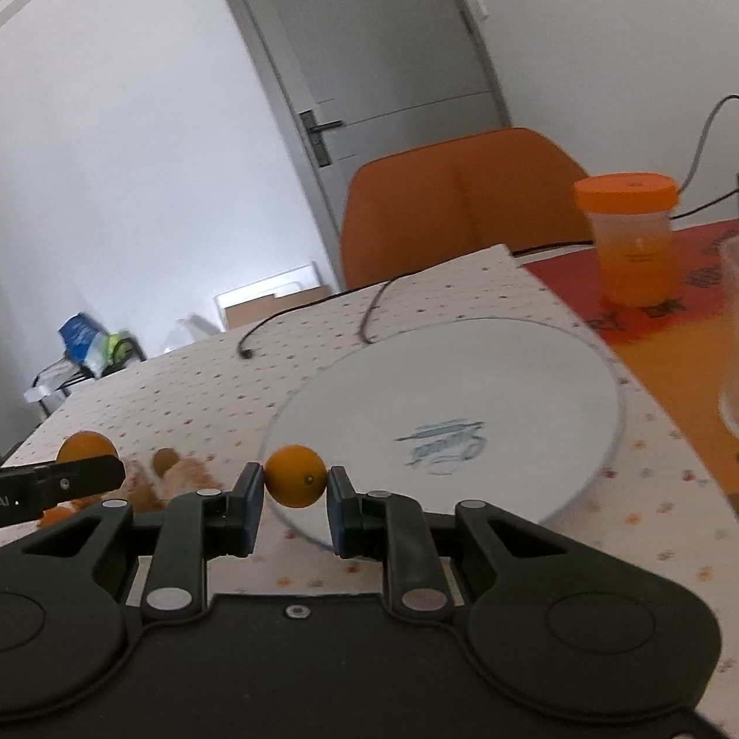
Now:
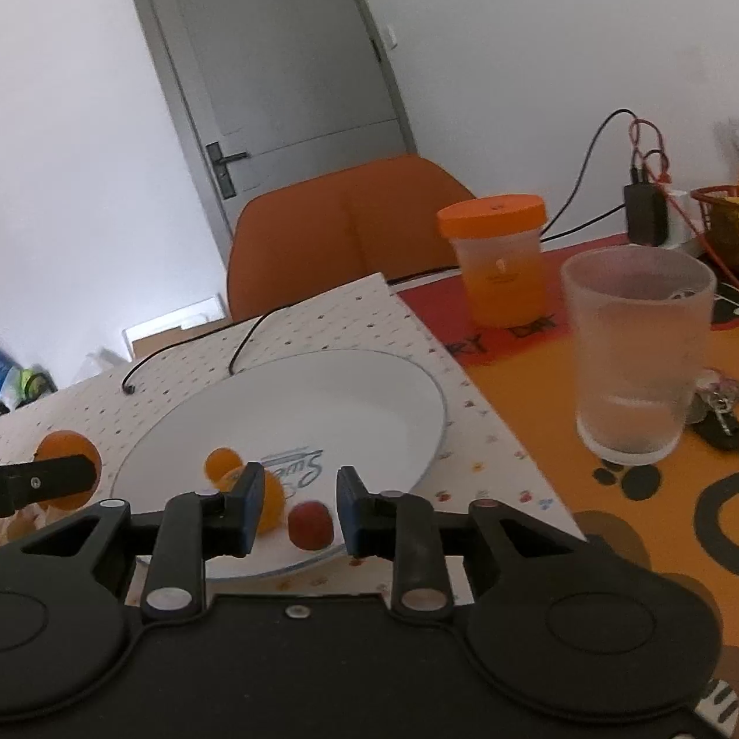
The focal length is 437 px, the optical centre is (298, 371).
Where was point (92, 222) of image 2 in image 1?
[183, 189]
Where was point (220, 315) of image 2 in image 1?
[315, 283]
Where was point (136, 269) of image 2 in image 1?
[229, 236]
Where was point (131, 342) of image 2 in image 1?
[223, 309]
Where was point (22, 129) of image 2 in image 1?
[106, 99]
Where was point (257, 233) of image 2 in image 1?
[370, 200]
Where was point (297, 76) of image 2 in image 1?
[388, 46]
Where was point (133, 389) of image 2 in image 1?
[251, 353]
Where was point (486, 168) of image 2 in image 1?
[585, 144]
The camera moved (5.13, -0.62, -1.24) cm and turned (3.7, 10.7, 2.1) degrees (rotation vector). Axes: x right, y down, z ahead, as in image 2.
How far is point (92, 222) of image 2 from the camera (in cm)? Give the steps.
In image 1: (183, 189)
Lens distortion: too large to triangulate
Depth by eye ≈ 159.5 cm
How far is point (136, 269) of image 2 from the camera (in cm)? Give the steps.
In image 1: (229, 236)
Lens distortion: too large to triangulate
Depth by eye ≈ 169.6 cm
